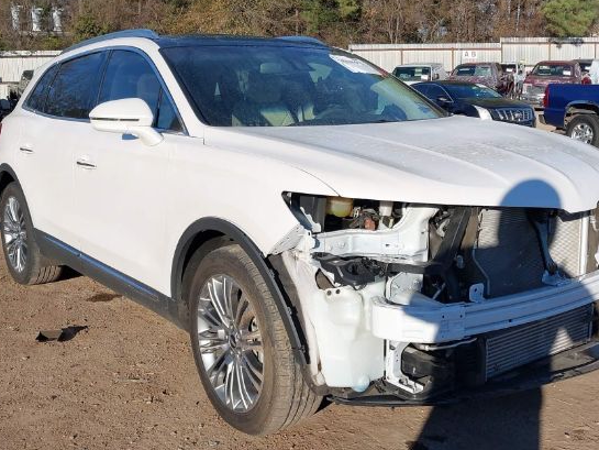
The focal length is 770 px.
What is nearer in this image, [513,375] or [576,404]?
[513,375]

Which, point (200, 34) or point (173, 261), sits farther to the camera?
point (200, 34)

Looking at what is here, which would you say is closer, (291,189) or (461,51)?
(291,189)

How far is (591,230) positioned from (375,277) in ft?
4.19

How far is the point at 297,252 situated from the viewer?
3.21m

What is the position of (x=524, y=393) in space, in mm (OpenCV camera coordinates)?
(1211, 904, 4152)

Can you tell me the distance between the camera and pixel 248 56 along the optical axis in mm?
4521

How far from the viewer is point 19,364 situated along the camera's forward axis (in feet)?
15.1

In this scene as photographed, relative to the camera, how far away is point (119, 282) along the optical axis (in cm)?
449

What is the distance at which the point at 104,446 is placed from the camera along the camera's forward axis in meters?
3.63

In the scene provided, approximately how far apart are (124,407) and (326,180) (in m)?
1.80

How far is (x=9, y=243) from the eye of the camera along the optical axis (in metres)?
6.28

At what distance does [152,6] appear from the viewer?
3718cm

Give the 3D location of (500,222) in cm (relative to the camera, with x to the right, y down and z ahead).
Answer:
(89, -1, 339)

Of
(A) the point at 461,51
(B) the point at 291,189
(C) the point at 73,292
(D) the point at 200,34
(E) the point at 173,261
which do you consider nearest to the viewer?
(B) the point at 291,189

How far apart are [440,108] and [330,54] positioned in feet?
2.61

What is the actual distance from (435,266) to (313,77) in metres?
1.81

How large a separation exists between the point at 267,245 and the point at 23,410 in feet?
5.72

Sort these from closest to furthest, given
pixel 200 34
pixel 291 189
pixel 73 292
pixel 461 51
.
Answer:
1. pixel 291 189
2. pixel 200 34
3. pixel 73 292
4. pixel 461 51

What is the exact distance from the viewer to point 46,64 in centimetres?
599

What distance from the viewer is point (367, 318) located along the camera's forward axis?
313cm

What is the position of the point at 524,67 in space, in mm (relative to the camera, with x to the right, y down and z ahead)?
(10093, -7044, 34490)

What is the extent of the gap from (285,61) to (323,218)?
5.52 feet
